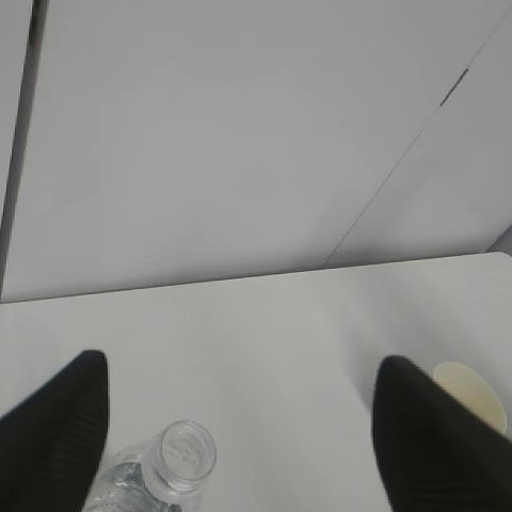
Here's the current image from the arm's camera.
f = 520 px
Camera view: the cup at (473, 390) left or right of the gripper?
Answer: Right.
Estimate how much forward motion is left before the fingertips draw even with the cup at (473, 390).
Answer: 0.312 metres.
